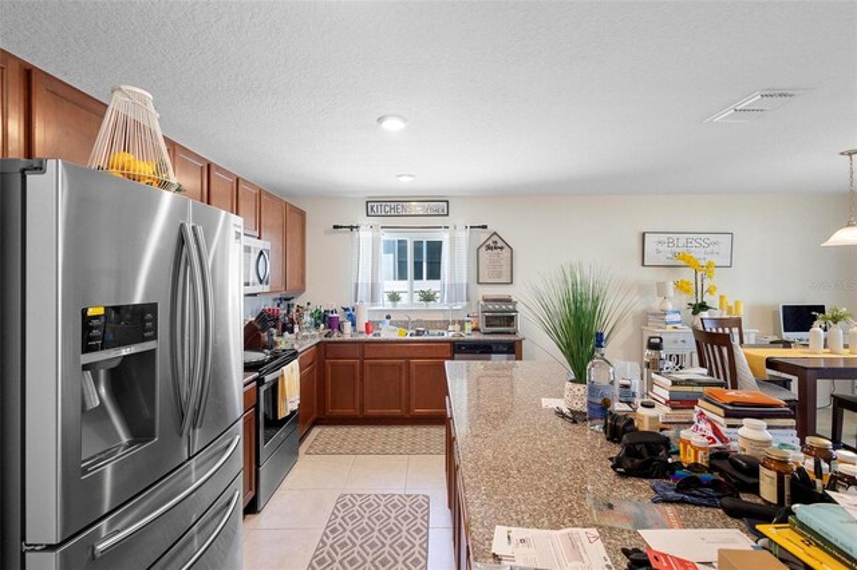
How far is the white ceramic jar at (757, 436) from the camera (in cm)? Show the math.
Edges: (757, 419), (757, 458)
Physical size ≈ 10.6 cm
Size in pixels = 458 − 419 = 39 px
Focal length ≈ 430 px
Depth = focal length × physical size ÷ size in pixels = 430 × 10.6 ÷ 39 = 116.9 cm
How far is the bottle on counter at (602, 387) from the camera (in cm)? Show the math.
Edges: (602, 331), (602, 431)
Physical size ≈ 37.1 cm
Size in pixels = 431 − 331 = 100 px
Depth = focal length × physical size ÷ size in pixels = 430 × 37.1 ÷ 100 = 159.5 cm
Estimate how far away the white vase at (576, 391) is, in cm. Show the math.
Edges: (571, 375), (570, 411)
Physical size ≈ 14.1 cm
Size in pixels = √((571 − 570)² + (411 − 375)²) = 36 px
Depth = focal length × physical size ÷ size in pixels = 430 × 14.1 ÷ 36 = 168.4 cm
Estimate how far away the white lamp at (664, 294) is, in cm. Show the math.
Edges: (664, 281), (665, 311)
Physical size ≈ 31.3 cm
Size in pixels = √((665 − 664)² + (311 − 281)²) = 30 px
Depth = focal length × physical size ÷ size in pixels = 430 × 31.3 ÷ 30 = 448.6 cm
